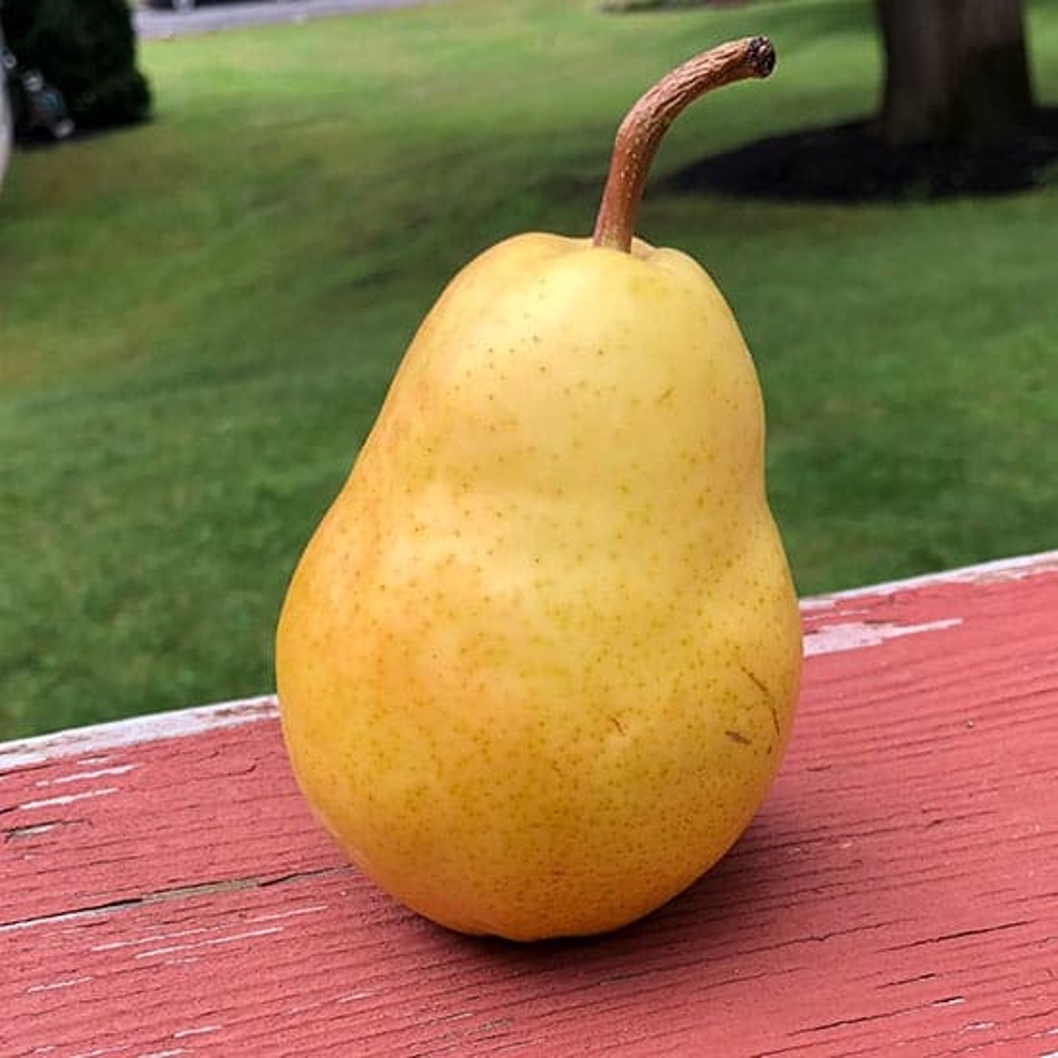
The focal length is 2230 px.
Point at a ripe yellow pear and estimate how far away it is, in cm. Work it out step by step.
Location: (554, 585)
Edge pixels: (485, 932), (678, 70)
Size in the image = √((678 − 485)² + (932 − 70)²) = 883 px
Actual size ≈ 11.6 cm
Distance from the camera = focal length × actual size / size in the image = 2230 × 11.6 / 883 = 29.3 cm
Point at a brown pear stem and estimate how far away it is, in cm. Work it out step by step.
Location: (658, 122)
Edge pixels: (593, 241), (747, 37)
Size in the image = √((747 − 593)² + (241 − 37)²) = 256 px
Actual size ≈ 3.4 cm
Distance from the camera = focal length × actual size / size in the image = 2230 × 3.4 / 256 = 29.6 cm
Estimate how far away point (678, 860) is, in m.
0.300
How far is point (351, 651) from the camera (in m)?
0.295
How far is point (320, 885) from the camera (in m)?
0.334
